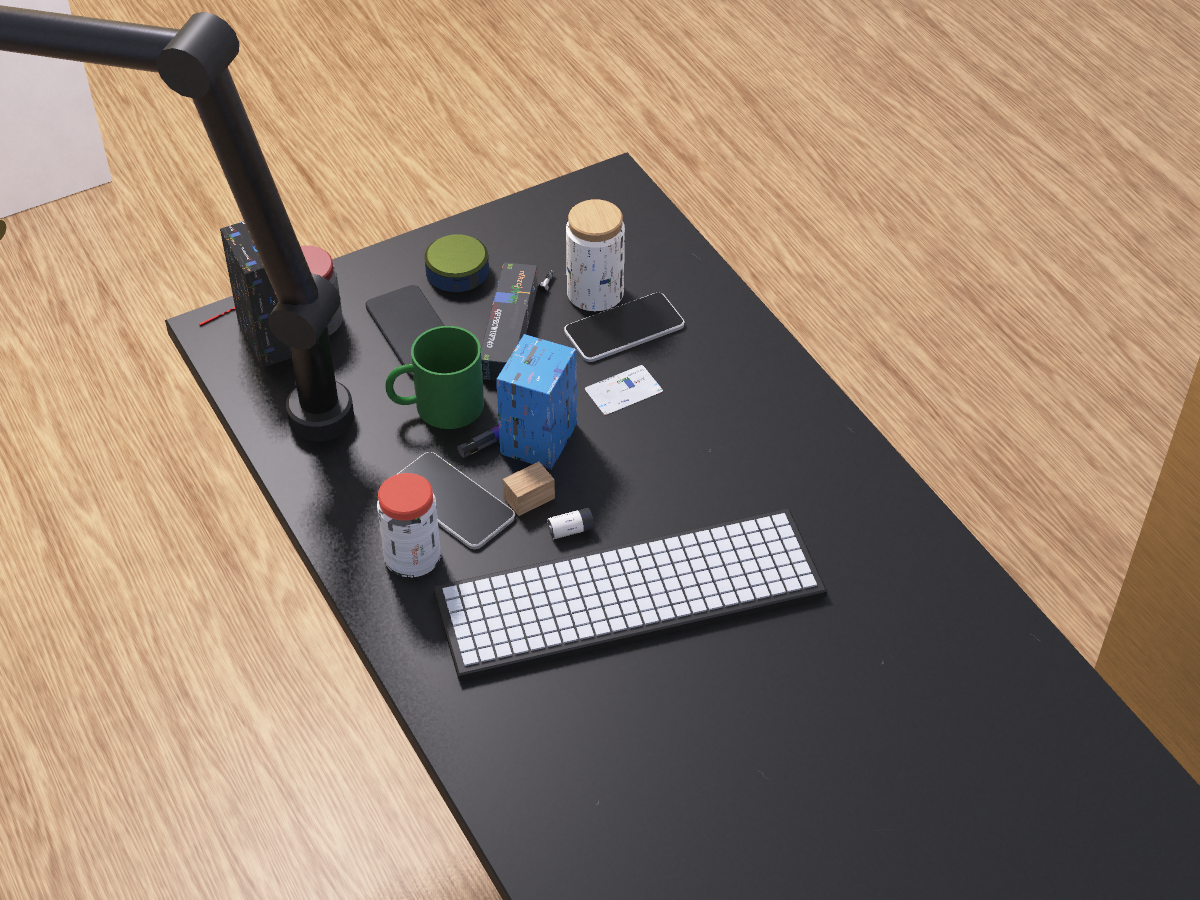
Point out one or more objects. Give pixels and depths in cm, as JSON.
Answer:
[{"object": "phone", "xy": [623, 327], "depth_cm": 246.8}, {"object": "box", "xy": [537, 401], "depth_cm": 223.0}]

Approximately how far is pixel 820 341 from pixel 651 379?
1395 mm

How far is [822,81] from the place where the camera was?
4.315m

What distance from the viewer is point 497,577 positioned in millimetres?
2180

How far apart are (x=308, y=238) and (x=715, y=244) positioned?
33.44 inches

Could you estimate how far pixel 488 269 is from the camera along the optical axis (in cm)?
253.7

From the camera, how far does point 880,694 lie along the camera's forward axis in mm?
2093

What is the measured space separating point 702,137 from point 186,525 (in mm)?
1480

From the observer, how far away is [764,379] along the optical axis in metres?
2.417

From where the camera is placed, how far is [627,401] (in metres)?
2.389

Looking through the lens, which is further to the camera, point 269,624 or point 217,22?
point 269,624

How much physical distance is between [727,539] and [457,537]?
318 mm

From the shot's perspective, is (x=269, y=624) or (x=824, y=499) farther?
(x=269, y=624)

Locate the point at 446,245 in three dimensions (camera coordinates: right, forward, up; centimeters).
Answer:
(-20.5, 253.3, 27.4)

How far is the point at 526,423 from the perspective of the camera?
226.7 centimetres

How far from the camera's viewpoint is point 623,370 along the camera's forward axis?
242.7 cm

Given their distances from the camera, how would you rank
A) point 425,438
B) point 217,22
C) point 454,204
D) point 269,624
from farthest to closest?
point 454,204 > point 269,624 > point 425,438 > point 217,22

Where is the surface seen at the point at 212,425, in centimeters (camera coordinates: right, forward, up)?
(-73.6, 359.9, 4.7)
